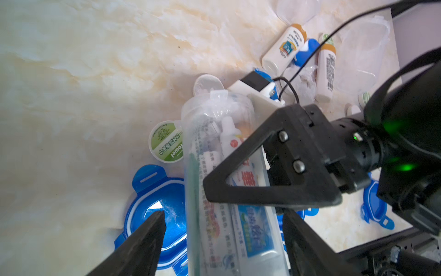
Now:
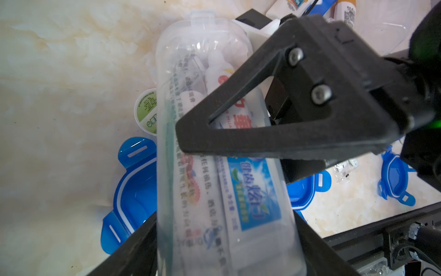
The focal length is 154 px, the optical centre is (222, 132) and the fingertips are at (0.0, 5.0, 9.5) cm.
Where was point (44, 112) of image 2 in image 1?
[68, 140]
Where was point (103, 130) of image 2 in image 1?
[119, 157]
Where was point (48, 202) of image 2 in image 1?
[63, 224]
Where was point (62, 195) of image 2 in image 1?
[76, 218]
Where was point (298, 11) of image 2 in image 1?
[288, 57]
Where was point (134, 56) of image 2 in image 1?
[150, 92]
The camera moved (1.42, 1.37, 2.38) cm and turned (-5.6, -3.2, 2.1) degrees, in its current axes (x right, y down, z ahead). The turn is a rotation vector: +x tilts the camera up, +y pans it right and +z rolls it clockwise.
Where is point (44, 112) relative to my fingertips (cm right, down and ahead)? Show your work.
Match in image 1: (68, 140)
Lens distortion: small
Without the rotation = (68, 140) rotated by (5.6, 3.2, -2.1) degrees = (85, 130)
Parallax in x = 85 − 44 = 41 px
Pixels from centre = 85 − 222 = -137 px
Depth = (focal length × move right − pixels from centre × move ahead) / parallax = (154 × 1.42 − (-137) × 2.38) / 41 = (218.68 − (-326.06)) / 41 = 544.74 / 41 = 13.3 cm
Right of the camera = (x − centre x) × depth / focal length = (44 − 222) × 13.3 / 154 = -15.4 cm
Down from the camera = (y − centre y) × depth / focal length = (112 − 132) × 13.3 / 154 = -1.7 cm
Offset = (right, down, depth) − fingertips = (-15.4, -1.7, 13.3) − (0.0, 5.0, 9.5) = (-15.4, -6.7, 3.8) cm
Between the fingers? no
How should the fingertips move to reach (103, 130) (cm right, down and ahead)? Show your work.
Match in image 1: (119, 157)
Lens distortion: small
Without the rotation = (119, 157) rotated by (5.6, 3.2, -2.1) degrees = (133, 145)
Parallax in x = 133 − 103 = 30 px
Pixels from centre = 133 − 222 = -89 px
Depth = (focal length × move right − pixels from centre × move ahead) / parallax = (154 × 1.42 − (-89) × 2.38) / 30 = (218.68 − (-211.82)) / 30 = 430.5 / 30 = 14.3 cm
Right of the camera = (x − centre x) × depth / focal length = (103 − 222) × 14.3 / 154 = -11.1 cm
Down from the camera = (y − centre y) × depth / focal length = (130 − 132) × 14.3 / 154 = -0.2 cm
Offset = (right, down, depth) − fingertips = (-11.1, -0.2, 14.3) − (0.0, 5.0, 9.5) = (-11.1, -5.2, 4.8) cm
Between the fingers? no
